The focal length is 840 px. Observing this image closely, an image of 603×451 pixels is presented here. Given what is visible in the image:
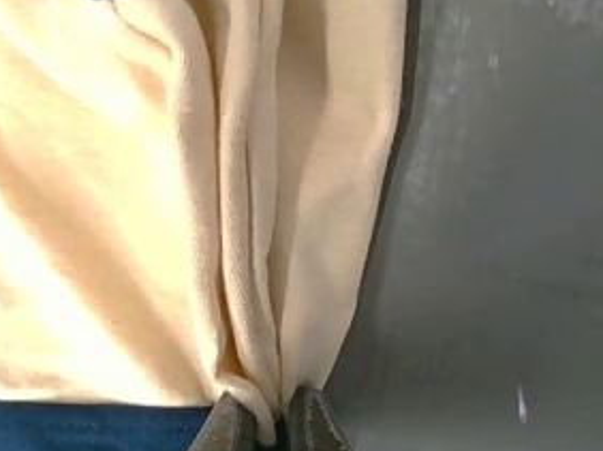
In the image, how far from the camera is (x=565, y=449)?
13.0 centimetres

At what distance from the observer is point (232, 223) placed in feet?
0.400

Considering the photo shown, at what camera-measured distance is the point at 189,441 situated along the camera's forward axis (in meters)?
0.142

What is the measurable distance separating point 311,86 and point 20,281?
0.060 meters

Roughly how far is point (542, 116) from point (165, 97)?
5.3cm

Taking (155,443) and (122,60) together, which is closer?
(122,60)

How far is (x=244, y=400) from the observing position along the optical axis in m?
0.132

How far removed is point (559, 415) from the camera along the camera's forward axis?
0.128 metres

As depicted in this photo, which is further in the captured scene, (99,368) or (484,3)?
(99,368)

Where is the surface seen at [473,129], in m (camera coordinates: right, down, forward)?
(0.025, -0.014, 0.122)

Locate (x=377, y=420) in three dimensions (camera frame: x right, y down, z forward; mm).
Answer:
(13, 34, 144)

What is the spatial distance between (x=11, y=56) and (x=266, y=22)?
0.043 metres

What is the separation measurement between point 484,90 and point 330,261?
35mm

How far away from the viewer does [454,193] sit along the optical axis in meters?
0.126

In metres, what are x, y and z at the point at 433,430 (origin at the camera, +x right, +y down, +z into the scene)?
(0.022, 0.035, 0.140)

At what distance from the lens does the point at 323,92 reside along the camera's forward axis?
0.123 m

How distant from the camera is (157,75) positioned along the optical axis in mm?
120

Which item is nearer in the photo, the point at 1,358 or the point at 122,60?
the point at 122,60

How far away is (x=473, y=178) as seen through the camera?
124mm

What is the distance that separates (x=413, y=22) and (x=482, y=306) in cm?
4.4
